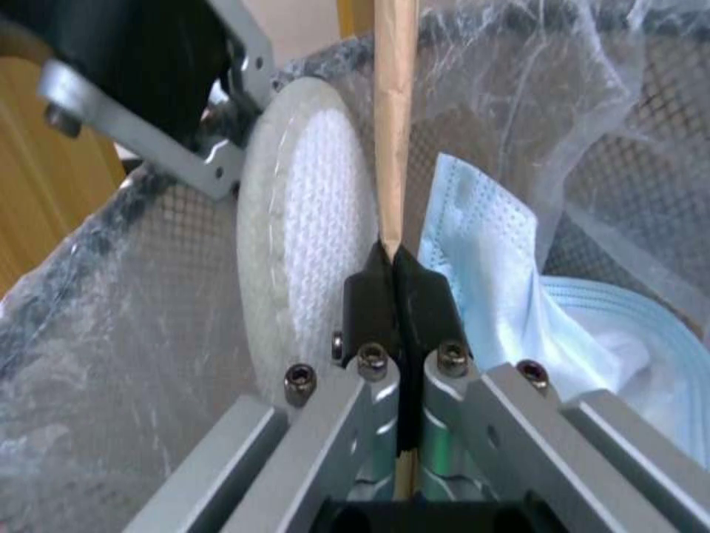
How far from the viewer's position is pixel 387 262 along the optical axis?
0.429ft
